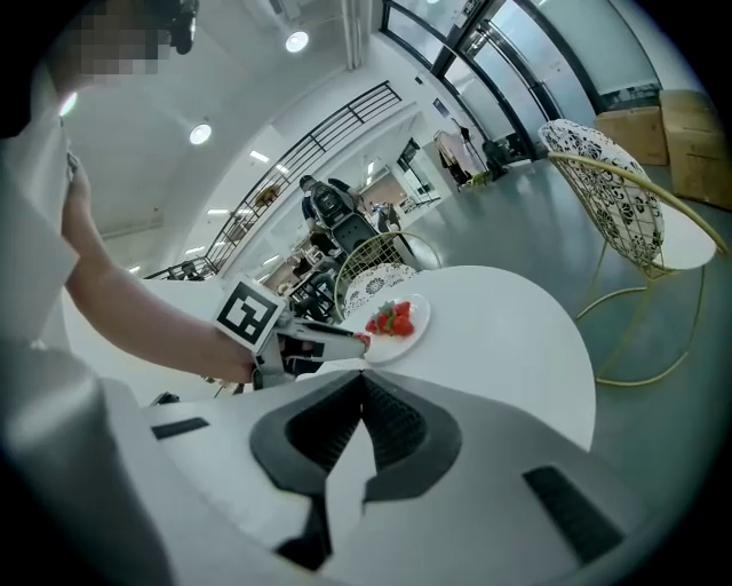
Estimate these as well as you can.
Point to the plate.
(x=420, y=327)
